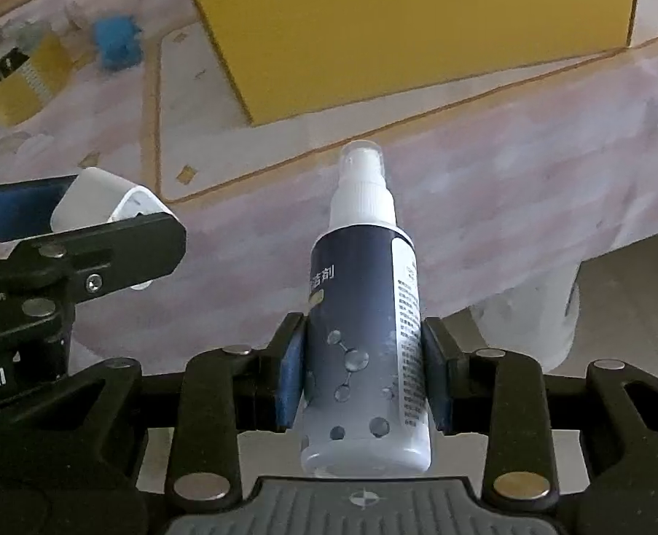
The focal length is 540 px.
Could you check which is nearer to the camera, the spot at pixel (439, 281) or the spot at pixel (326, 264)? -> Pretty sure it's the spot at pixel (326, 264).
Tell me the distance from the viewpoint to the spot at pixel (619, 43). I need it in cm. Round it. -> The spot at pixel (619, 43) sits about 27 centimetres away.
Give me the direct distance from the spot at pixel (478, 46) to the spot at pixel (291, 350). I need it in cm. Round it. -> I get 23 centimetres.
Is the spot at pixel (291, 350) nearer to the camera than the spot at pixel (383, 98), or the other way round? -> The spot at pixel (291, 350), it seems.
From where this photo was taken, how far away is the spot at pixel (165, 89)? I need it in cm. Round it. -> It's about 35 centimetres away.
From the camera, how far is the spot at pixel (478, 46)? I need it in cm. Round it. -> It's about 27 centimetres away.
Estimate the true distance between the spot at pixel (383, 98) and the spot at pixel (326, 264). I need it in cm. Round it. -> I get 18 centimetres.
